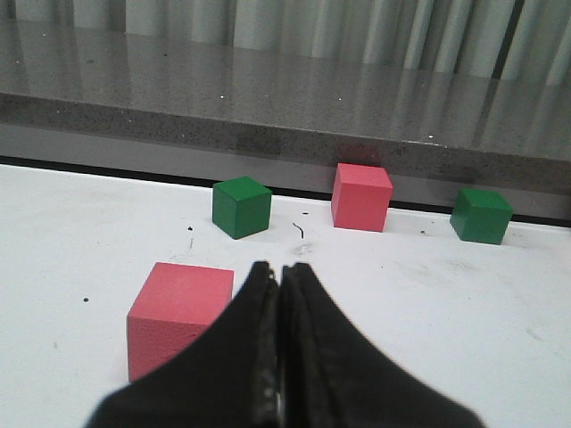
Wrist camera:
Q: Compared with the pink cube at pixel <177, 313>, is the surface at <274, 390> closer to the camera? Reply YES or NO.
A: YES.
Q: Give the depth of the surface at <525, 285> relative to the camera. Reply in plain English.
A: The surface at <525, 285> is at a depth of 0.461 m.
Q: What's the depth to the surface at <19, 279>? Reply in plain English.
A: The estimated depth of the surface at <19, 279> from the camera is 0.383 m.
